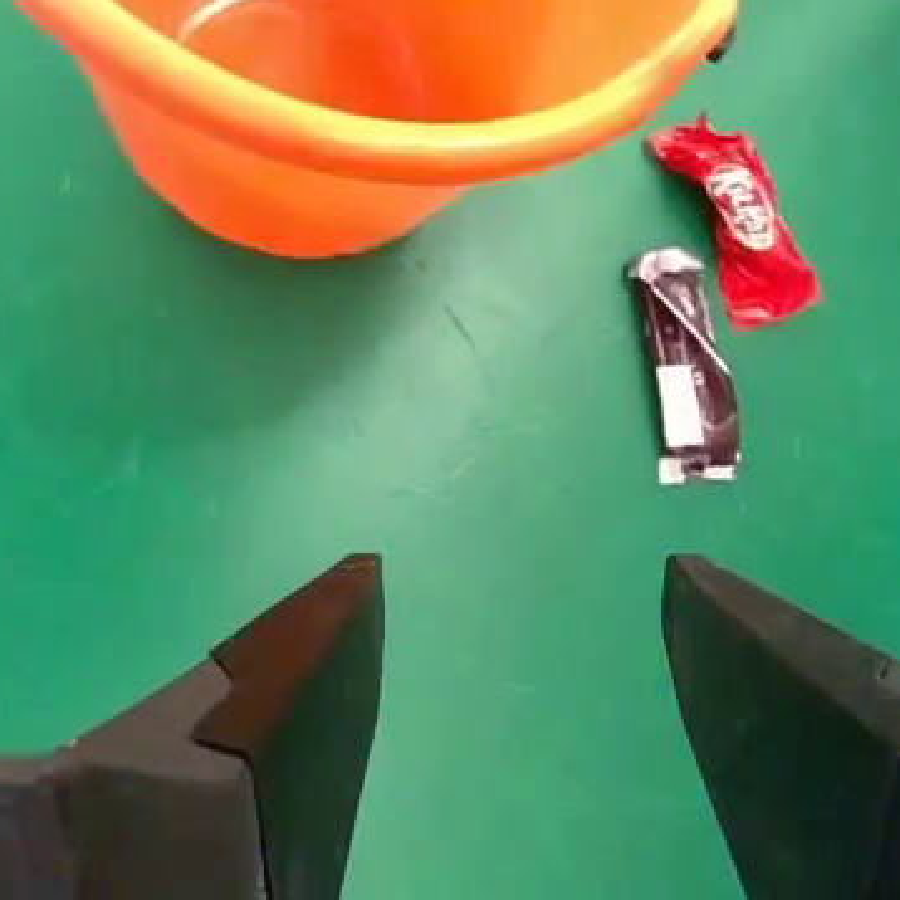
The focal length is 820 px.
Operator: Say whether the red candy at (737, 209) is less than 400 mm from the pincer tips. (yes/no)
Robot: Yes.
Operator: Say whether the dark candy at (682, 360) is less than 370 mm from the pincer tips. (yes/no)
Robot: Yes.
